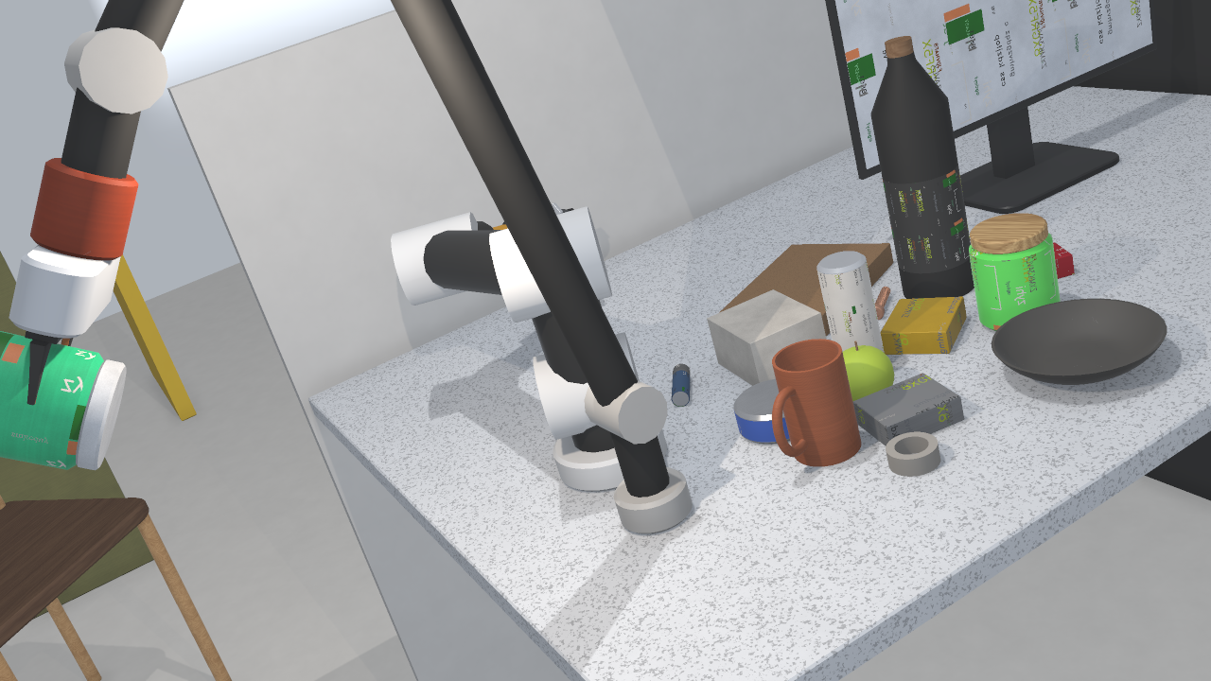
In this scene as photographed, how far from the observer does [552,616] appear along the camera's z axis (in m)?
1.075

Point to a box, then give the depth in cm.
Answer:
(923,325), 132.9 cm

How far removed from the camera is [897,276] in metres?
1.533

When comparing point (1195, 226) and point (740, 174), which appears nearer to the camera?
point (1195, 226)

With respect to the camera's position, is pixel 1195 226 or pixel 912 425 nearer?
pixel 912 425

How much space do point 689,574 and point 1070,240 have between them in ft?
2.413

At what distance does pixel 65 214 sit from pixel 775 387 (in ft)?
2.412

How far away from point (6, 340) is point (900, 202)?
96.3cm

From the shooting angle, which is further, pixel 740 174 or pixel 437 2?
pixel 740 174

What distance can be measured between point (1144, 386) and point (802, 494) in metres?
0.347

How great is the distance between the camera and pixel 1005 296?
50.97 inches

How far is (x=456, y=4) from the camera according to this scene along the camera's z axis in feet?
5.465

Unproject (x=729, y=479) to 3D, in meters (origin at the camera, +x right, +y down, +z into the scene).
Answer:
(0.125, 0.140, 1.203)

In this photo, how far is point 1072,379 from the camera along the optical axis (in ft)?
3.773

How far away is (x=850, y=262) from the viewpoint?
1272mm

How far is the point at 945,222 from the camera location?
139.3 centimetres

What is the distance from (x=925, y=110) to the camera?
1.340 m

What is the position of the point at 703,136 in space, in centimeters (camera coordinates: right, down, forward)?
(15.7, -32.7, 191.4)
